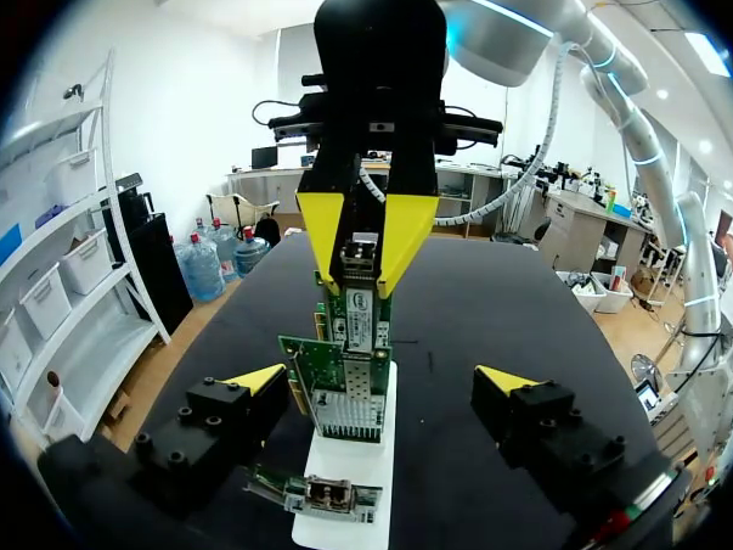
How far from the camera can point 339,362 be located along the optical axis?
14.3 centimetres

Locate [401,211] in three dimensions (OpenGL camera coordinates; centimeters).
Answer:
(1.7, 3.1, -12.0)

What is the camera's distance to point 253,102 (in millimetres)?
2400

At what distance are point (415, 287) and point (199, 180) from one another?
236.1 cm

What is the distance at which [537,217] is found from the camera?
182.3cm

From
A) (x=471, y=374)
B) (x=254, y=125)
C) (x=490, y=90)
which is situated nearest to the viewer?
(x=471, y=374)

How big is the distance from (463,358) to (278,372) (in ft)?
0.908

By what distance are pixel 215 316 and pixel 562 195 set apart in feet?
7.681

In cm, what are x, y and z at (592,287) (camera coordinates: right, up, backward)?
(171.8, -9.7, -138.2)

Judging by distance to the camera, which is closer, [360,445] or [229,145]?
[360,445]

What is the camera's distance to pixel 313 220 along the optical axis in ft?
0.411

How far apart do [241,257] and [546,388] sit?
1.689m

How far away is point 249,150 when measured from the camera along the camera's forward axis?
2613mm

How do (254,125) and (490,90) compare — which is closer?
(490,90)

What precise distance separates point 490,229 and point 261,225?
242.4 centimetres

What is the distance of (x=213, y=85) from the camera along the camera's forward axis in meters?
1.654

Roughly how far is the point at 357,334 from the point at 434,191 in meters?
0.083

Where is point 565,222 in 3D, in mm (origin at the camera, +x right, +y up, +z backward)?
(1448, 391, -1422)

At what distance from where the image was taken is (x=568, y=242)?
4.723 ft

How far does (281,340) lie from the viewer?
0.144 metres

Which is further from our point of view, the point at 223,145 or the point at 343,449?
the point at 223,145

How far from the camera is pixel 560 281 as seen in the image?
0.458 meters

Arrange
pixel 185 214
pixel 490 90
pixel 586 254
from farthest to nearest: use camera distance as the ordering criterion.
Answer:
1. pixel 490 90
2. pixel 185 214
3. pixel 586 254
